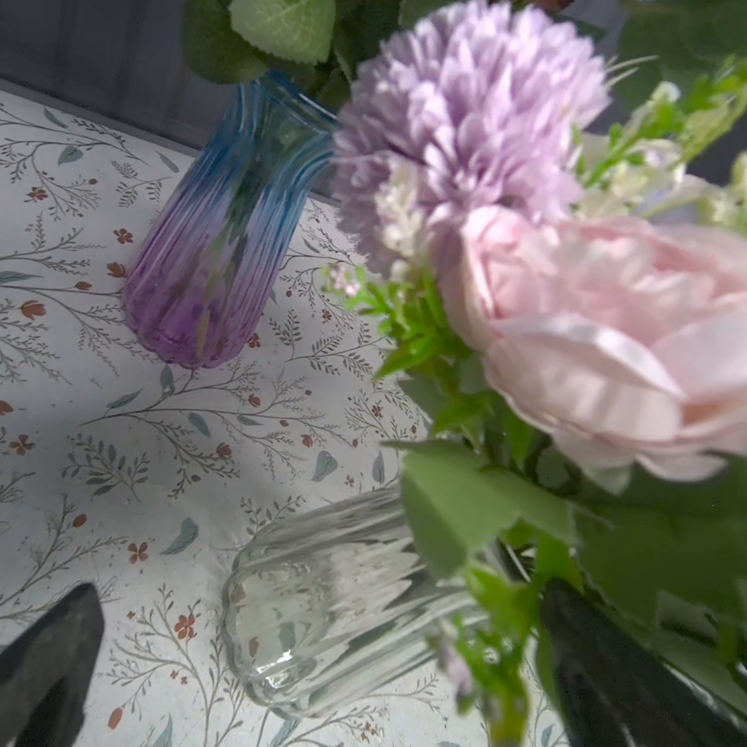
Tell me: right or left, which way does the lilac pompon have to move to be centred across the width of the photo? -> Left.
width of the blue-to-purple vase less than 4 inches? -> Yes.
If the robot picked up the lilac pompon and carried it to the blue-to-purple vase, would that object end up farther from the camera or closer to it than where it started? -> Farther.
